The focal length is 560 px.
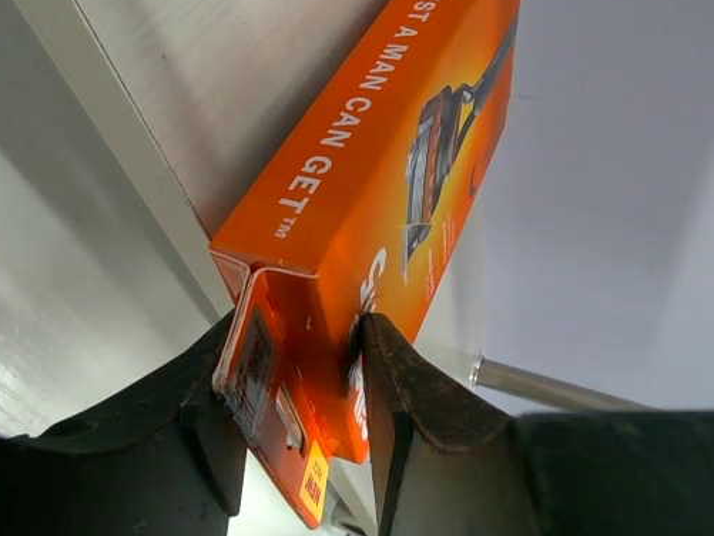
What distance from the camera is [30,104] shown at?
14.2 cm

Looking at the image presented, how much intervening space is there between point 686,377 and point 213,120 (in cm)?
58.3

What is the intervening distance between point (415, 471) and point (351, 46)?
0.134 meters

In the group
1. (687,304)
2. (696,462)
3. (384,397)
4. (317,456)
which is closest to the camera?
(696,462)

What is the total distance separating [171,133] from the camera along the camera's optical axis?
0.350 ft

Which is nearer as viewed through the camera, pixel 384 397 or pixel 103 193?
pixel 384 397

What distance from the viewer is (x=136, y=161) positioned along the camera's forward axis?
0.111 meters

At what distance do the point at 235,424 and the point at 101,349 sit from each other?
0.090 metres

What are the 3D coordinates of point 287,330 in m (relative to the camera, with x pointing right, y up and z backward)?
(-0.015, -0.013, -0.121)

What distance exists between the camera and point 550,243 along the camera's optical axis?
0.499 m

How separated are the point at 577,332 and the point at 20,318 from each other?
0.536 metres

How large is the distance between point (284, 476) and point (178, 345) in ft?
0.352

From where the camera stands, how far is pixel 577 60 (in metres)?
0.369

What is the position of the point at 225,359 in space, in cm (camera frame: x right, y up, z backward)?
(-2.4, -1.7, -10.1)

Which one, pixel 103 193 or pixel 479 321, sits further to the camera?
pixel 479 321

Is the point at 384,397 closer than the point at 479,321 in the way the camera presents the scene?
Yes

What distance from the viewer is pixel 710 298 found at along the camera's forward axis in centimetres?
47.5

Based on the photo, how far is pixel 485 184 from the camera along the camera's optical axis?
477 millimetres

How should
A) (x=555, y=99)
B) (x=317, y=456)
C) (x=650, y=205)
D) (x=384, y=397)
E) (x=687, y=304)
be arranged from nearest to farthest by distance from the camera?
(x=384, y=397), (x=317, y=456), (x=555, y=99), (x=650, y=205), (x=687, y=304)

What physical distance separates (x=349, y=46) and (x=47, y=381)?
0.452 ft

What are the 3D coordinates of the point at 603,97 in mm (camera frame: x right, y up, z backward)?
(167, 115, -382)

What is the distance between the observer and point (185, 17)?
0.340ft

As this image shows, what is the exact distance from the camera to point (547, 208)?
1.546ft
